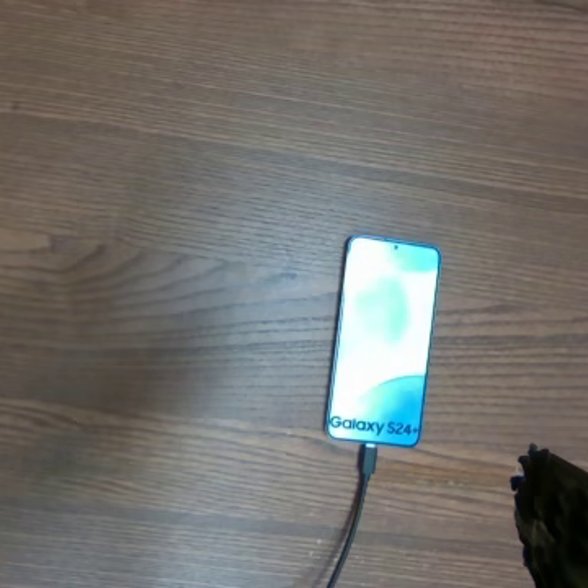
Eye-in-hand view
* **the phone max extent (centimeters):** 15.6
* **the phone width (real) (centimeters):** 7.3
